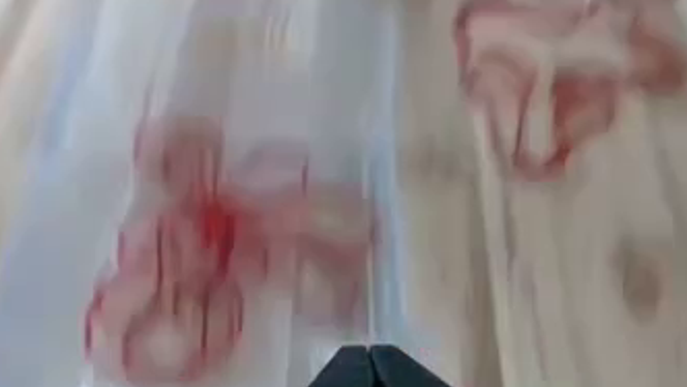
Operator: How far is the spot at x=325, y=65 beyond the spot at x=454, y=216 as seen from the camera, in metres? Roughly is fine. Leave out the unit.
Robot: 0.07
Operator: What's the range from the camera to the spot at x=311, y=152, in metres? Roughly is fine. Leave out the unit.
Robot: 0.35
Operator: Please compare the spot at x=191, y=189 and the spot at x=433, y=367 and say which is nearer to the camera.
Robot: spot at x=433, y=367
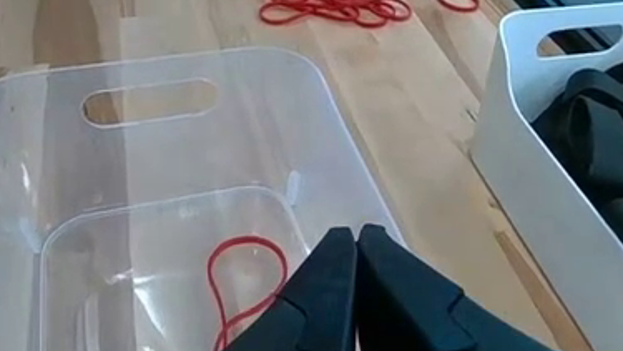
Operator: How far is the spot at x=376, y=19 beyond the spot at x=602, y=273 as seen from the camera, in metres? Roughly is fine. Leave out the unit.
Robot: 0.19
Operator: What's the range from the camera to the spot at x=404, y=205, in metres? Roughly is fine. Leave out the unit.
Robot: 0.29
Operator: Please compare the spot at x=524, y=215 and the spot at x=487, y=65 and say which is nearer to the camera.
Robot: spot at x=524, y=215
